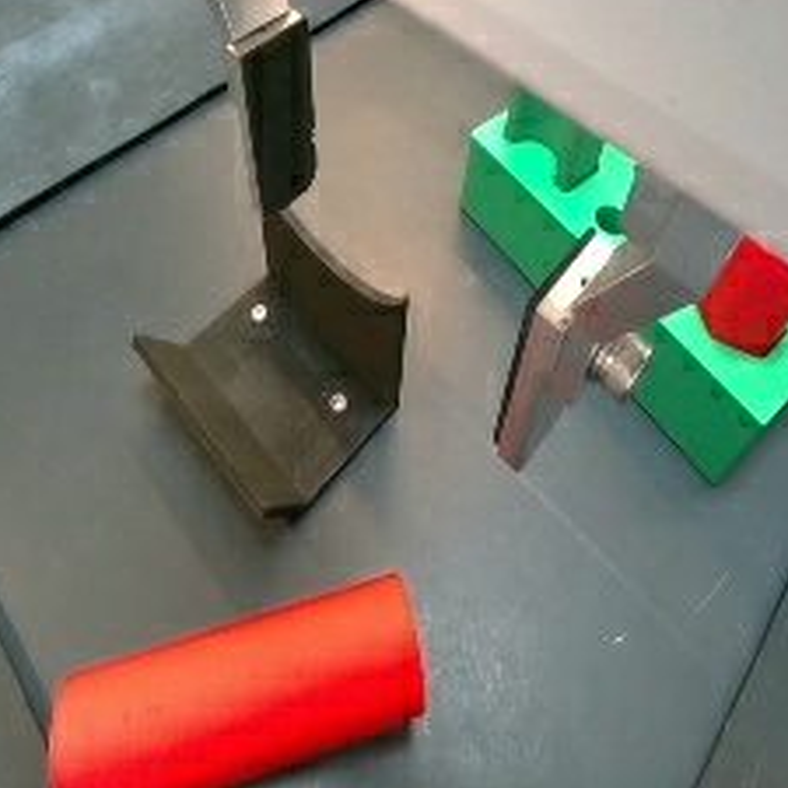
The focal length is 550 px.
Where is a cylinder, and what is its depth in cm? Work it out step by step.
Location: (236, 698)
Endpoints: (51, 765), (423, 641)
Apparent size = √((423 − 51)² + (765 − 641)²) = 392 px
Actual size ≈ 15.2 cm
Distance = focal length × actual size / apparent size = 550 × 15.2 / 392 = 21.3 cm
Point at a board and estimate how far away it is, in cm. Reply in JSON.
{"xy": [523, 215], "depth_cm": 37.4}
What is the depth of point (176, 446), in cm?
32.9
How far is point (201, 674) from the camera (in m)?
0.23
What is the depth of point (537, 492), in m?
0.32
